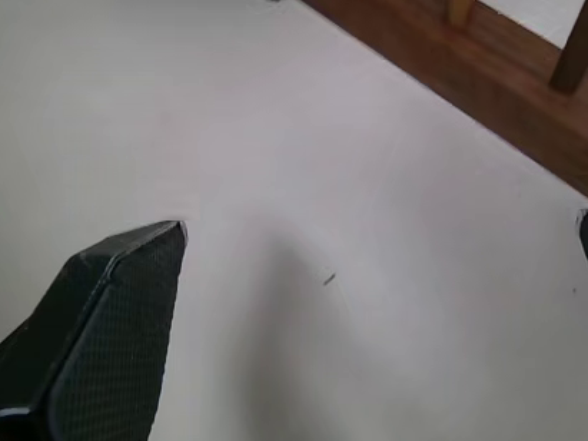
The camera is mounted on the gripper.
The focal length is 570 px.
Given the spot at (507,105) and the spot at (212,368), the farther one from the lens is the spot at (507,105).
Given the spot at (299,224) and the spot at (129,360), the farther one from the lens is the spot at (299,224).
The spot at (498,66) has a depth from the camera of 0.16 m.
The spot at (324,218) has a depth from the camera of 0.15 m.
